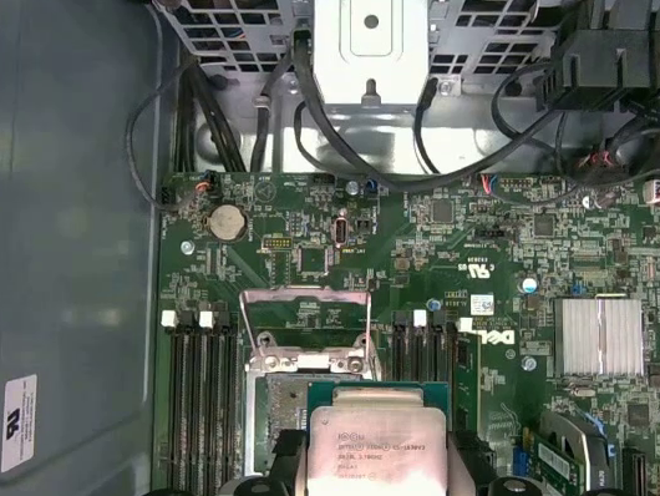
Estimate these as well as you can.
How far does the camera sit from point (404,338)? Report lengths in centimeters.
27.2
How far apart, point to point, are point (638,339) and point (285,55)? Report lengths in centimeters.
24.8
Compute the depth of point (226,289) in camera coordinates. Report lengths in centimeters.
28.4
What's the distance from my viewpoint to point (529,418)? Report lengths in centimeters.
26.8
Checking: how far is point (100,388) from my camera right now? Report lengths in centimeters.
22.7
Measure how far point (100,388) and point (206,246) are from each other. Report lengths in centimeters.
9.4
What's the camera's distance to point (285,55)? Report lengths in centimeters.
27.6
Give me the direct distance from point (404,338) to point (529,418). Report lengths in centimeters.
8.3
